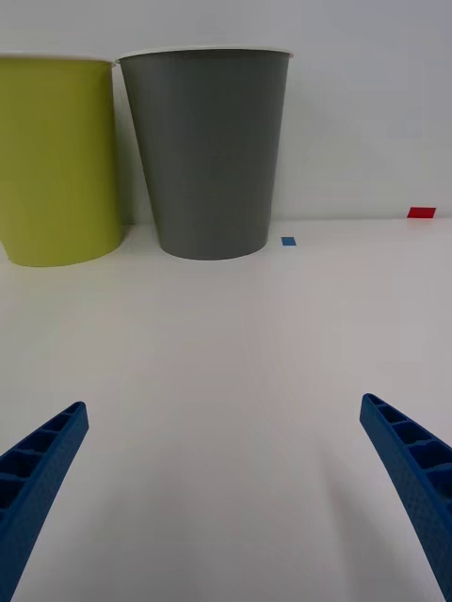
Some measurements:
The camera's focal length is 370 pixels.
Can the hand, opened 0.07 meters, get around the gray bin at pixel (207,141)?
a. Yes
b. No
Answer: b
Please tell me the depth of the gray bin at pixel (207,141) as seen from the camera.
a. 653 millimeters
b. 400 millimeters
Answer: b
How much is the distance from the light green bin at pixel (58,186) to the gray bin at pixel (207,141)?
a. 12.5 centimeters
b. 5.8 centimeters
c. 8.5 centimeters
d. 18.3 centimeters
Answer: d
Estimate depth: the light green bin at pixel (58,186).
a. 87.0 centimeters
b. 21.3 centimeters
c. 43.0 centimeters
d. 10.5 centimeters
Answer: c
